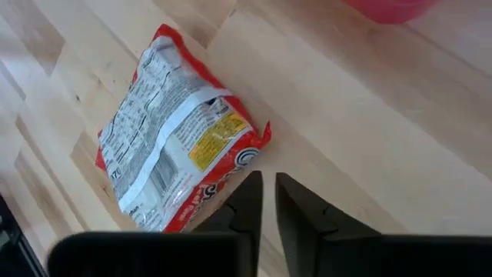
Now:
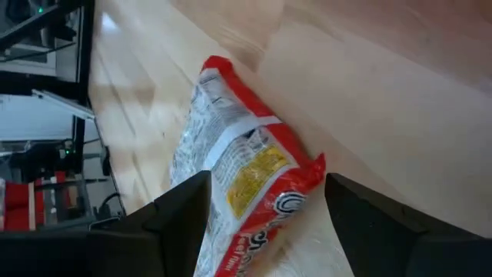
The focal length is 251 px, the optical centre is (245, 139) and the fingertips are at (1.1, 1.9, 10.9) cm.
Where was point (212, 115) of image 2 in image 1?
[174, 82]
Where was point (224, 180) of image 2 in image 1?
[187, 140]
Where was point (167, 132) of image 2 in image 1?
[84, 96]
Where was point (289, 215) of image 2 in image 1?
[241, 168]
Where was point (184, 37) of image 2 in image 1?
out of view
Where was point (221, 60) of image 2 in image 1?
[173, 30]
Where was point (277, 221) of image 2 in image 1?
[231, 174]
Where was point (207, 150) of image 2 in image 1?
[169, 113]
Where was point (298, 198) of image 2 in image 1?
[253, 153]
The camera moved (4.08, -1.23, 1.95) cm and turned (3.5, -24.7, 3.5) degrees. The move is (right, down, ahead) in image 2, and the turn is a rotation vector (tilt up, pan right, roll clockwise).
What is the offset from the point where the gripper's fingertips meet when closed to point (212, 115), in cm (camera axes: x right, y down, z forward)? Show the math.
Same point in image 1: (174, 82)
Lens distortion: small
Without the rotation = (174, 82) rotated by (-3.5, 24.7, -3.5) degrees = (282, 100)
Shift in x = 282 - 212 = 70 px
Pixels from centre = 282 - 245 = 37 px
Depth = (focal length · move right - pixels from centre · move ahead) / shift = (251 · 4.08 - 37 · 1.95) / 70 = (1024.08 - 72.15) / 70 = 951.93 / 70 = 13.6 cm
Right of the camera = (x - centre x) · depth / focal length = (212 - 245) · 13.6 / 251 = -1.8 cm
Down from the camera = (y - centre y) · depth / focal length = (115 - 139) · 13.6 / 251 = -1.3 cm
Offset = (right, down, depth) - fingertips = (-1.8, -1.3, 13.6) - (1.1, 1.9, 10.9) = (-2.9, -3.2, 2.7) cm
Would the fingertips close on that exact spot? no
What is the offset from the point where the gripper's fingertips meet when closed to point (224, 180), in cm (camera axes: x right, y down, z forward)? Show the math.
Same point in image 1: (187, 140)
Lens distortion: small
Without the rotation = (187, 140) rotated by (-3.5, 24.7, -3.5) degrees = (298, 156)
Shift in x = 298 - 224 = 74 px
Pixels from centre = 298 - 245 = 53 px
Depth = (focal length · move right - pixels from centre · move ahead) / shift = (251 · 4.08 - 53 · 1.95) / 74 = (1024.08 - 103.35) / 74 = 920.73 / 74 = 12.4 cm
Right of the camera = (x - centre x) · depth / focal length = (224 - 245) · 12.4 / 251 = -1.0 cm
Down from the camera = (y - centre y) · depth / focal length = (180 - 139) · 12.4 / 251 = 2.0 cm
Offset = (right, down, depth) - fingertips = (-1.0, 2.0, 12.4) - (1.1, 1.9, 10.9) = (-2.1, 0.1, 1.5) cm
Would the fingertips close on that exact spot? maybe
